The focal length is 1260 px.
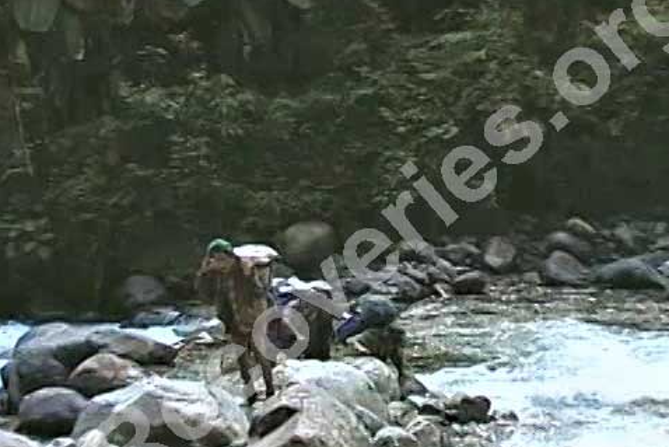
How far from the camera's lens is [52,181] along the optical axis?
36.2 feet

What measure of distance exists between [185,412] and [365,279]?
14.5 feet

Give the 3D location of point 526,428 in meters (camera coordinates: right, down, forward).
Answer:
(0.99, 1.05, 6.47)

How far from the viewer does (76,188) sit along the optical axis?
10.9 m

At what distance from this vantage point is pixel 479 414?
6.55 metres

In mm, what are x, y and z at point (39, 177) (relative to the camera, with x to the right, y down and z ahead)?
(-2591, -406, 11098)

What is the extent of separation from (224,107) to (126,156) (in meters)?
0.95

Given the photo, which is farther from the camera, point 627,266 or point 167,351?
point 627,266

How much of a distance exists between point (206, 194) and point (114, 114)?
116 cm

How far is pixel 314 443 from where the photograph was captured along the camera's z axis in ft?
17.5

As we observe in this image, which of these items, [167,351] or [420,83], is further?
[420,83]

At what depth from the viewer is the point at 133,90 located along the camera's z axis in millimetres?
11133

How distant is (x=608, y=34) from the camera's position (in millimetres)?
11823

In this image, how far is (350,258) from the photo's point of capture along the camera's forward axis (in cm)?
1082

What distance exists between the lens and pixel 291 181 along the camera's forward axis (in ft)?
36.4

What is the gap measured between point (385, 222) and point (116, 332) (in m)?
3.45

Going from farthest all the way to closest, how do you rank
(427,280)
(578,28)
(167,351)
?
(578,28) → (427,280) → (167,351)

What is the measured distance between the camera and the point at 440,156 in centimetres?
1138

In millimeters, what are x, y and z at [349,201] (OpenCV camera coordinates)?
(129, -197, 11112)

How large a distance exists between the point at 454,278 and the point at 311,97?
229 cm

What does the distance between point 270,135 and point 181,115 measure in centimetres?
80

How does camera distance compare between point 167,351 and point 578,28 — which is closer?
point 167,351

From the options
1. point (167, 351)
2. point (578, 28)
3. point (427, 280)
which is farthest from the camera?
point (578, 28)
